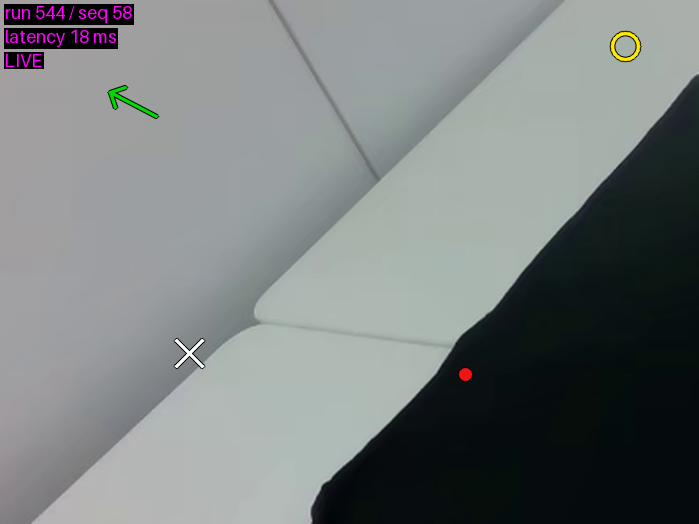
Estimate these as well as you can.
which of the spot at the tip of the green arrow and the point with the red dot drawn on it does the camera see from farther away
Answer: the spot at the tip of the green arrow
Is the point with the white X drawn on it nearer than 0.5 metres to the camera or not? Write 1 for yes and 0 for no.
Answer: 0
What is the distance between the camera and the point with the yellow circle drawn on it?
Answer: about 0.791 metres
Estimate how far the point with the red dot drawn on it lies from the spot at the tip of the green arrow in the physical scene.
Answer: about 0.342 metres
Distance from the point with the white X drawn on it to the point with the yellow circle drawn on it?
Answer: about 0.393 metres
